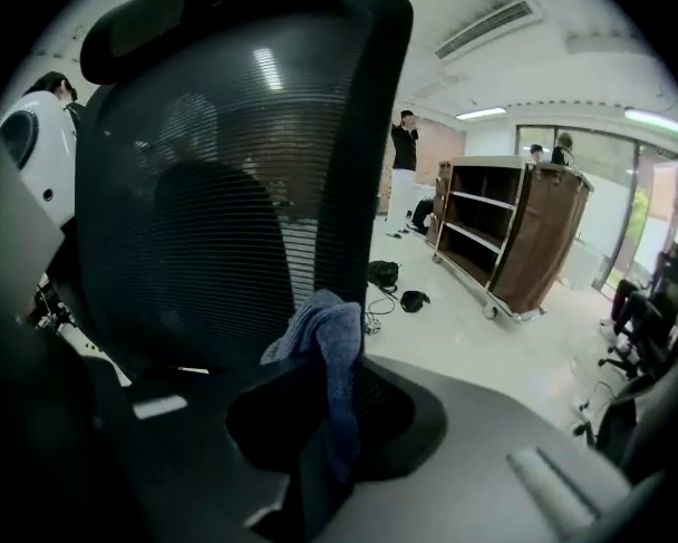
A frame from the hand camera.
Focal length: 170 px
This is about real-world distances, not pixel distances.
> need distance point (340, 398) to point (329, 367)
Use a full sentence.
A string stretched from point (340, 398) to point (329, 367) would measure 2.2 centimetres.
> How far does the camera sit from the blue cloth? Use a full sentence.
The distance from the camera to the blue cloth comes out to 9.1 centimetres.
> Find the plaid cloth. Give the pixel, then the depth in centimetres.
I can't see the plaid cloth here.
